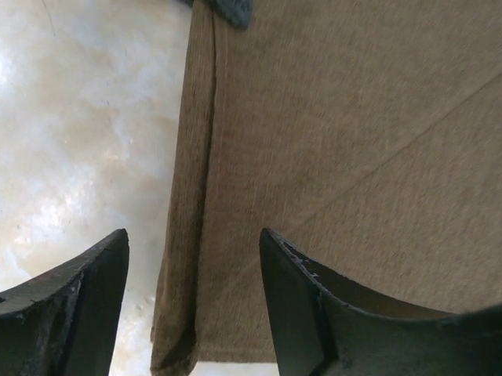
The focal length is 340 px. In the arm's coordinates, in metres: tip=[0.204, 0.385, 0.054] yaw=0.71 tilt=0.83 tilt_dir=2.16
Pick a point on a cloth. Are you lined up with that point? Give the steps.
Cloth: at (356, 136)
Where the gripper would land if lowered vertically: (186, 224)
Offset right in the picture ≈ 0.096 m
Offset up in the picture ≈ 0.051 m
Picture right, in the arm's axes = (cos(yaw), sin(yaw)) = (cos(0.71), sin(0.71)) = (0.758, 0.652)
Picture up, in the arm's axes = (-sin(yaw), cos(yaw)) = (-0.652, 0.758)
Move = offset right × picture right + offset up × picture up = 0.096 × (0.758, 0.652) + 0.051 × (-0.652, 0.758) = (0.040, 0.101) m
Goal = tip + move = (0.204, 0.385) + (0.040, 0.101) = (0.244, 0.486) m
Distance to move = √(0.040² + 0.101²) = 0.109 m
Lined up (within 0.02 m)? 0.109 ≥ 0.02, so no
